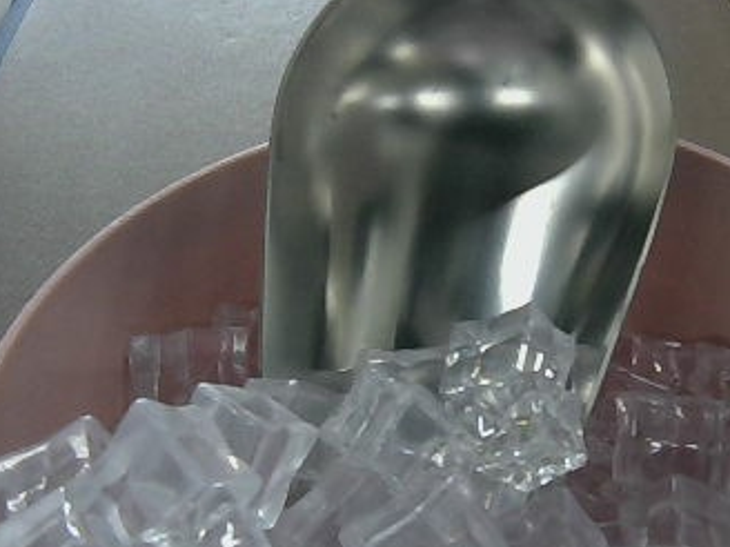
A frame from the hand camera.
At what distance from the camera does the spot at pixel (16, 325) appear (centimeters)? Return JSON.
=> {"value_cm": 24.4}
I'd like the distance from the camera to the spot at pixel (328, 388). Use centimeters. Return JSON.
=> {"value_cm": 22.1}
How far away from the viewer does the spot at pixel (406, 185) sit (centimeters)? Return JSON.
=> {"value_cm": 22.5}
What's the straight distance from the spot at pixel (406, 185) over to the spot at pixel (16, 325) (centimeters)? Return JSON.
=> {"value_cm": 9.5}
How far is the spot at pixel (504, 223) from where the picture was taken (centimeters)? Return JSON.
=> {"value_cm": 22.4}
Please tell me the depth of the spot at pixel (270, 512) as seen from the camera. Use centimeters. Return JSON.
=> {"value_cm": 19.5}
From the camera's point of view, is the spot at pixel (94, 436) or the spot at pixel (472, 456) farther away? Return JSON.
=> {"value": "spot at pixel (94, 436)"}
